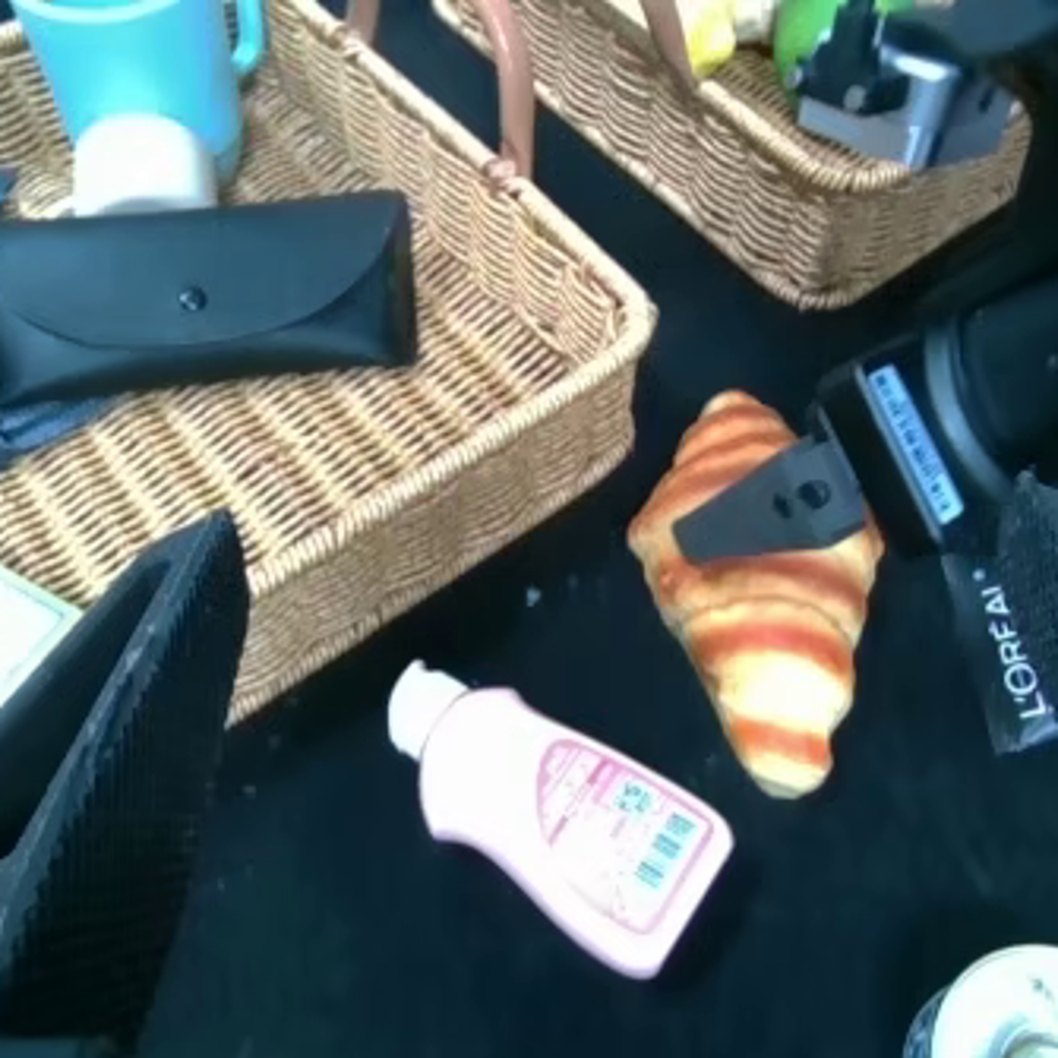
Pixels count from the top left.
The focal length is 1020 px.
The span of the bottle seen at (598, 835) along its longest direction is 11.0 cm.
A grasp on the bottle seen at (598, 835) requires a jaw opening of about 4.5 cm.
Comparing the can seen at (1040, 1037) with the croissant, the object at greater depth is the croissant.
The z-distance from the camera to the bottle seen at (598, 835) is 29.5 cm.
